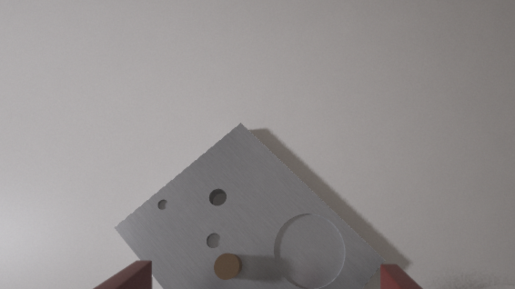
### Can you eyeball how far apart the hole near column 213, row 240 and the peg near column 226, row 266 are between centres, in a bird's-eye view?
2.2 cm

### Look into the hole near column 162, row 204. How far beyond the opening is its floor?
0.3 cm

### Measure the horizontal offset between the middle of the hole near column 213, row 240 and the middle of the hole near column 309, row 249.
7.1 cm

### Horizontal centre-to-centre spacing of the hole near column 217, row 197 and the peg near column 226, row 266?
5.1 cm

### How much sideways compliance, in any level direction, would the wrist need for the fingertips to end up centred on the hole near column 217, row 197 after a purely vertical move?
6.8 cm

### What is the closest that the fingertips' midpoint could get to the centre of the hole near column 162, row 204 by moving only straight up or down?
9.4 cm

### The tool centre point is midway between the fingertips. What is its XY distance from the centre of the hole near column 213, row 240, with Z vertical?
4.6 cm

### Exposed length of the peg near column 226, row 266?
2.1 cm

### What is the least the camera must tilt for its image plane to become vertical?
67°

